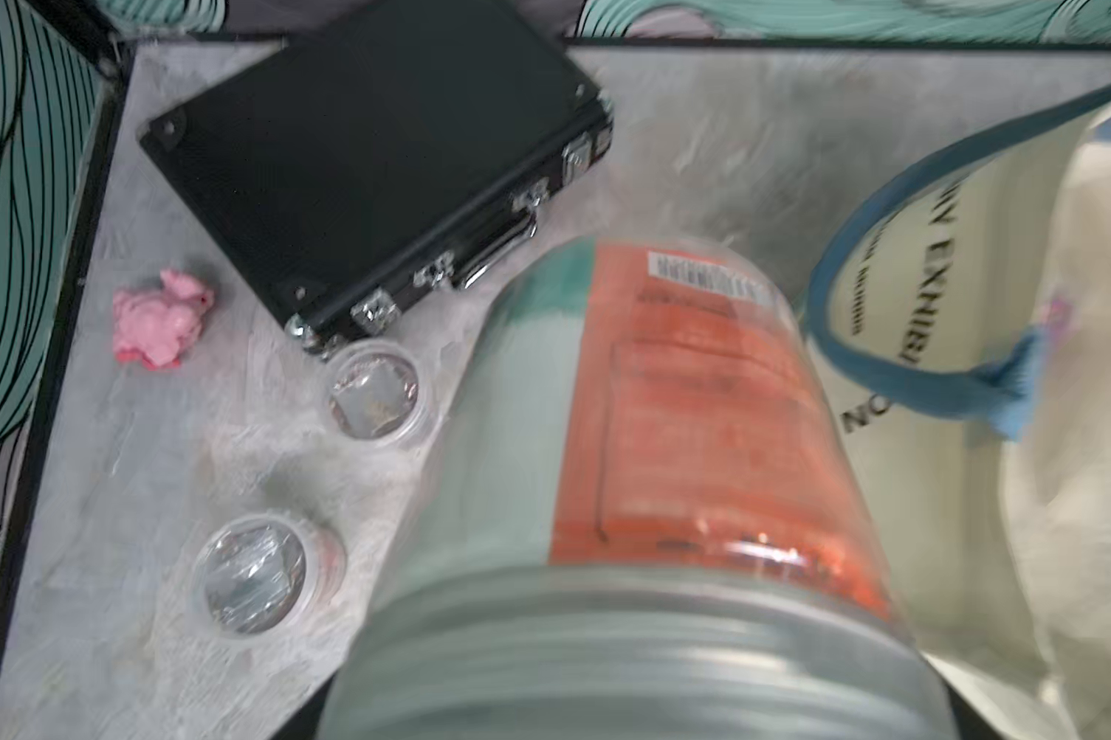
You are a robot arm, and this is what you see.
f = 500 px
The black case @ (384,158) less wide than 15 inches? Yes.
